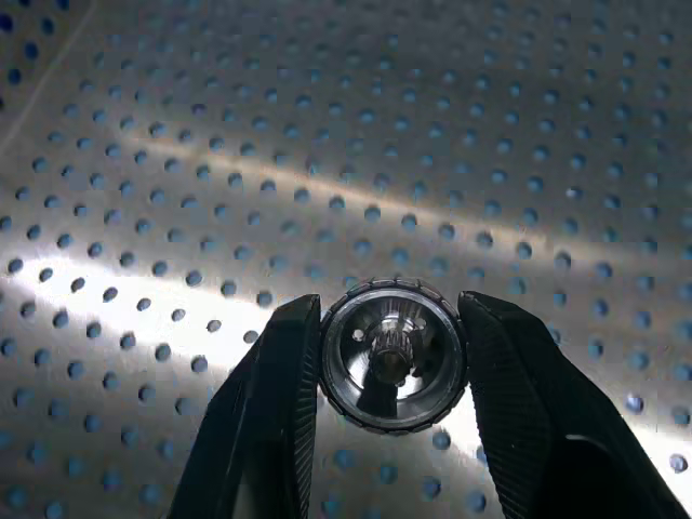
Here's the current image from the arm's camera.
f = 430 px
**Question:** Could you tell me how far apart pixel <579, 170> and the metal roller at <391, 355> really are? Round it.
**Answer:** 0.16 m

**Question:** I want to know how far pixel <447, 17> is from pixel <81, 289>. Round it.
**Answer:** 0.23 m

**Question:** Work out how far the metal roller at <391, 355> is from the camera's viewpoint. Round it.
**Answer:** 0.09 m

**Question:** Has pixel <600, 88> got more than 0.09 m of space between it and the camera? True or false?
**Answer:** True

**Question:** Figure out whether pixel <81, 289> or pixel <161, 480> is nearer the camera.
**Answer:** Pixel <161, 480>

